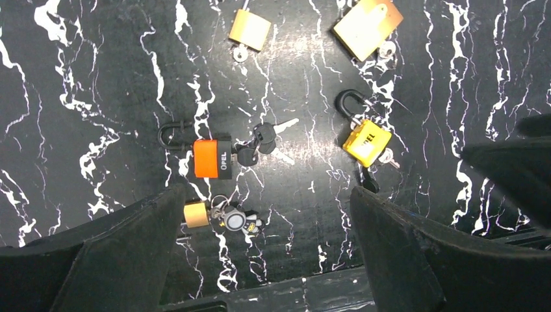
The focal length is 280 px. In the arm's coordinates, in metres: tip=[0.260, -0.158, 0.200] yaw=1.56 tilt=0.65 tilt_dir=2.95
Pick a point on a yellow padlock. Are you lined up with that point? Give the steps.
Yellow padlock: pixel (249, 32)
Where the gripper would land if lowered straight down: (246, 135)
Gap right in the picture ≈ 0.005 m
Gap up in the picture ≈ 0.111 m
Picture right, in the arm's axes = (cos(yaw), sin(yaw)) = (cos(1.56), sin(1.56)) = (0.011, 1.000)
Picture up, in the arm's axes = (-sin(yaw), cos(yaw)) = (-1.000, 0.011)
Move = gap right × picture right + gap up × picture up = 0.005 × (0.011, 1.000) + 0.111 × (-1.000, 0.011) = (-0.111, 0.006) m
Goal = tip + move = (0.260, -0.158) + (-0.111, 0.006) = (0.149, -0.152) m
Distance to move = √((-0.111)² + 0.006²) = 0.111 m
Lined up (within 0.02 m)? 0.111 ≥ 0.02, so no
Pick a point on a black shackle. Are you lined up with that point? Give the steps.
Black shackle: pixel (351, 92)
Where the gripper would land if lowered straight down: (246, 135)
Gap right in the picture ≈ 0.123 m
Gap up in the picture ≈ 0.050 m
Picture right, in the arm's axes = (cos(yaw), sin(yaw)) = (cos(1.56), sin(1.56)) = (0.011, 1.000)
Picture up, in the arm's axes = (-sin(yaw), cos(yaw)) = (-1.000, 0.011)
Move = gap right × picture right + gap up × picture up = 0.123 × (0.011, 1.000) + 0.050 × (-1.000, 0.011) = (-0.049, 0.124) m
Goal = tip + move = (0.260, -0.158) + (-0.049, 0.124) = (0.211, -0.034) m
Distance to move = √((-0.049)² + 0.124²) = 0.133 m
Lined up (within 0.02 m)? 0.133 ≥ 0.02, so no
